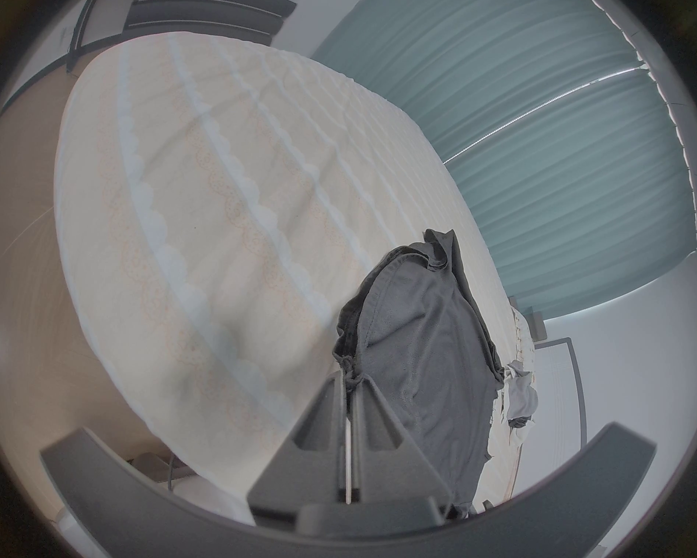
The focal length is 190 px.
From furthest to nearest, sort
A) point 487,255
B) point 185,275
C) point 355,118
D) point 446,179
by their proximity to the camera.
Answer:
point 487,255 > point 446,179 > point 355,118 > point 185,275

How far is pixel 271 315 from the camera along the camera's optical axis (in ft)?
0.416

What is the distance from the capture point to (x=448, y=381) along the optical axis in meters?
0.239

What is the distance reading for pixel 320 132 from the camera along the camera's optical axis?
0.746 feet

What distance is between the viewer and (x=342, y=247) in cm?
19.0

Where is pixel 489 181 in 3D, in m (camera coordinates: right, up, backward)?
(1.053, 0.724, -1.130)

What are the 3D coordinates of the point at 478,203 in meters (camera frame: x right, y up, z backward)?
(1.013, 0.584, -1.261)

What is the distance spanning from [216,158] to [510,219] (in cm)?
175.5

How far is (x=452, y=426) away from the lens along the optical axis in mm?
216

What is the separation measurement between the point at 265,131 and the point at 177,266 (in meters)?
0.168

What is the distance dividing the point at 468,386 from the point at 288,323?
13.16 inches

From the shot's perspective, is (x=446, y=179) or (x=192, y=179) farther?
(x=446, y=179)

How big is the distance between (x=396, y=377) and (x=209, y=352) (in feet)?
0.517

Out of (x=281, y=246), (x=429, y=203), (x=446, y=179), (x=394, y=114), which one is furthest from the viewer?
(x=446, y=179)

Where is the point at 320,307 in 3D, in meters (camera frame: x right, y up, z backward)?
(-0.023, -0.023, -0.155)

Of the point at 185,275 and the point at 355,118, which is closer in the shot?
the point at 185,275

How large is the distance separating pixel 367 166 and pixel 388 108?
644mm

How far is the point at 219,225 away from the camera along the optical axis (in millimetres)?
116

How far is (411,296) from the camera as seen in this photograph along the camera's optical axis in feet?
0.737

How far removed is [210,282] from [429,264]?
28.0 centimetres

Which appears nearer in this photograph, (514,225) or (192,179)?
(192,179)

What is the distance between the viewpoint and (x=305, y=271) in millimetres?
155

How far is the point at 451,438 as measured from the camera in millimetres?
207
